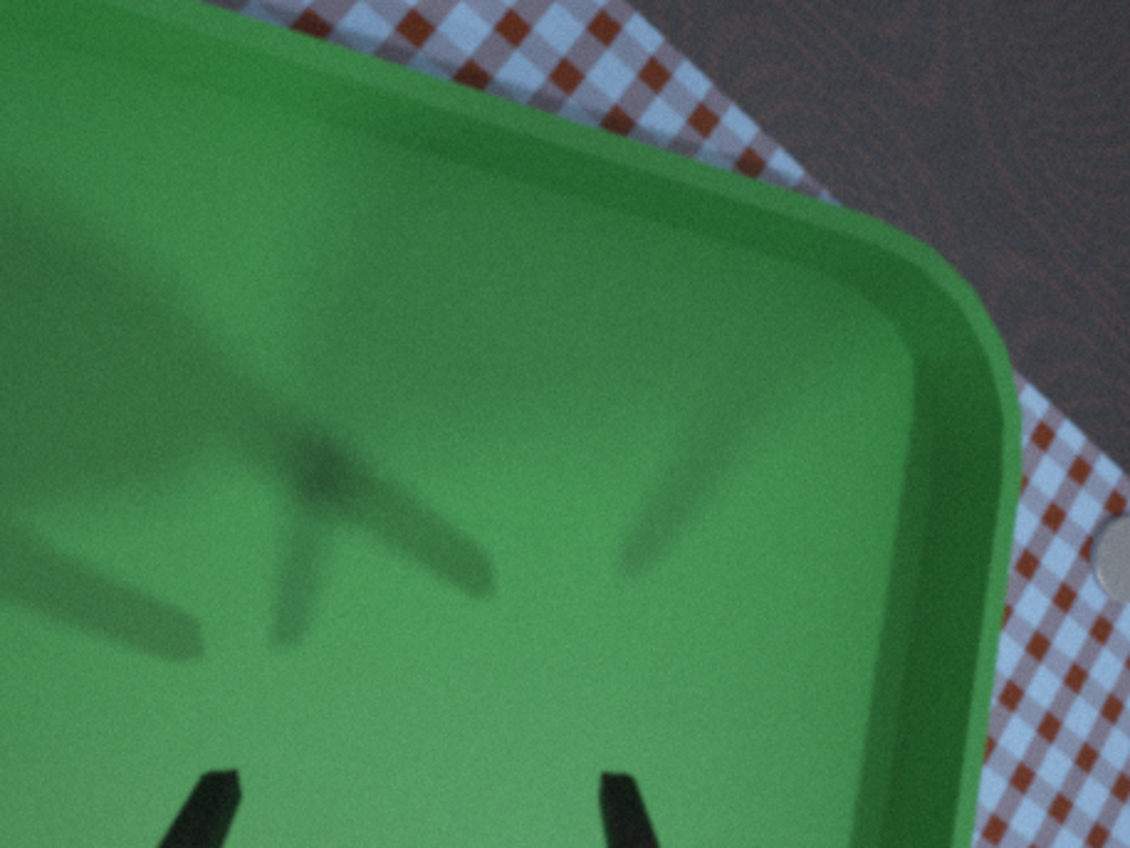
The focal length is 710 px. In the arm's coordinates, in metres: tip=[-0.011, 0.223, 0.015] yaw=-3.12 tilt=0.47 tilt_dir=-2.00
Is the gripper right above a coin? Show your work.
Coin: at (1126, 559)
Going straight down, the gripper lands at: (402, 723)
Offset right in the picture ≈ 0.209 m
Offset up in the picture ≈ 0.034 m
Picture right, in the arm's axes = (cos(yaw), sin(yaw)) = (cos(-3.12), sin(-3.12)) = (-1.000, -0.022)
Picture up, in the arm's axes = (-sin(yaw), cos(yaw)) = (0.022, -1.000)
Move = offset right × picture right + offset up × picture up = 0.209 × (-1.000, -0.022) + 0.034 × (0.022, -1.000) = (-0.208, -0.039) m
Goal = tip + move = (-0.011, 0.223) + (-0.208, -0.039) = (-0.219, 0.184) m
Length of the move = √((-0.208)² + (-0.039)²) = 0.212 m
Lined up (within 0.02 m)? 0.212 ≥ 0.02, so no
